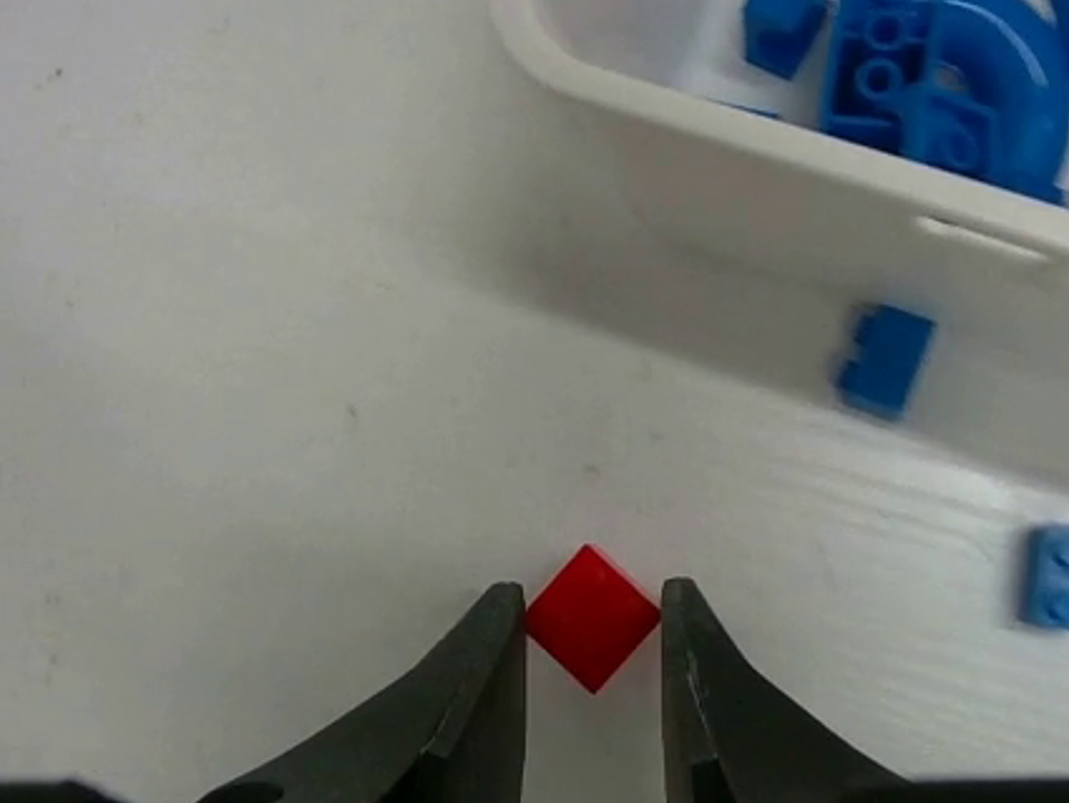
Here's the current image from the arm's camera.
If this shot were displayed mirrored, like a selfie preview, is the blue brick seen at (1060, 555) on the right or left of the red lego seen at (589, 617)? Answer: left
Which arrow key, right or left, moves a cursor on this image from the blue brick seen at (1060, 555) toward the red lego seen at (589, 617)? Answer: left
